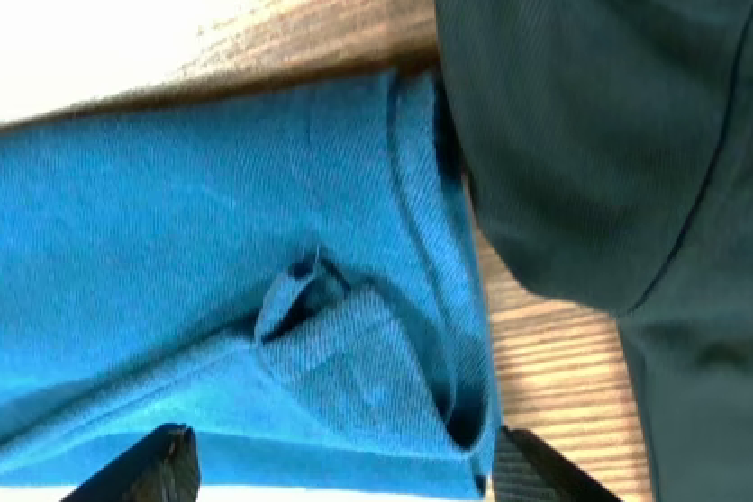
- To get to the blue cloth near (63,285) in this view, which way must the dark cloth near (683,53) slide, left or right?
- left
- For the dark cloth near (683,53) to reach the blue cloth near (63,285), which depth direction relative to the camera is needed: farther or closer?
- farther
- If the dark cloth near (683,53) were slid to the blue cloth near (63,285), which way would it move in the image, down or up?
- down
